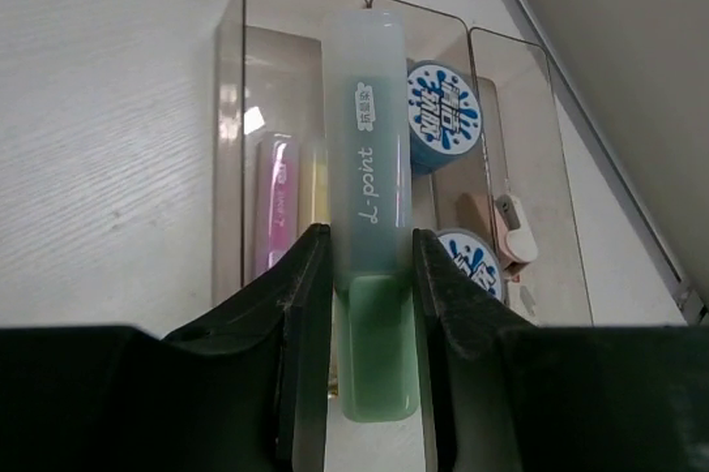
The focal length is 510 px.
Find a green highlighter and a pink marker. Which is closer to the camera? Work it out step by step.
Green highlighter: at (363, 44), depth ≈ 13.9 cm
Pink marker: at (277, 210), depth ≈ 29.7 cm
Compare the depths: 13.9 < 29.7
Answer: green highlighter
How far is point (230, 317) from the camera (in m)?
0.082
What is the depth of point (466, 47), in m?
0.352
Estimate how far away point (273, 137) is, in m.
0.314
